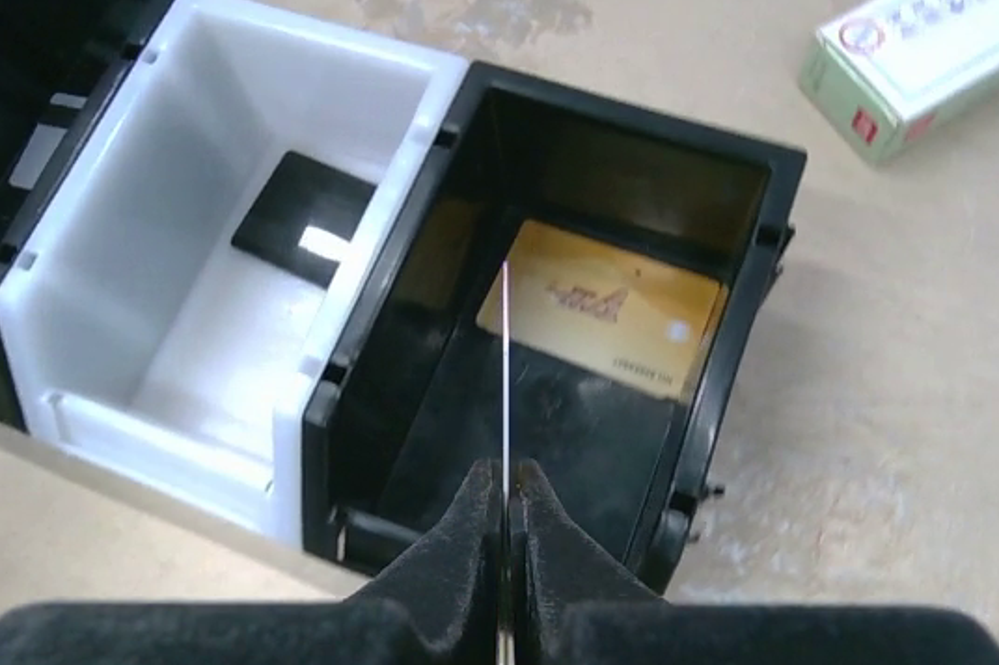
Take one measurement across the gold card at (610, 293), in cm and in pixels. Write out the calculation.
Physical size ≈ 5.4 cm
Opposite edges: (587, 367), (625, 251)
Size in the image = √((625 - 587)² + (367 - 251)²) = 122 px
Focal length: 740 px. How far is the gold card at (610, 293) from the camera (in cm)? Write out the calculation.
Depth = focal length × physical size / size in the image = 740 × 5.4 / 122 = 32.8 cm
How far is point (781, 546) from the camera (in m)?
0.276
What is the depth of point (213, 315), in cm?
32.3
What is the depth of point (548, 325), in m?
0.306
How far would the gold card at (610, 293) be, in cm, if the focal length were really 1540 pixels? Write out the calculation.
Depth = focal length × physical size / size in the image = 1540 × 5.4 / 122 = 68.2 cm
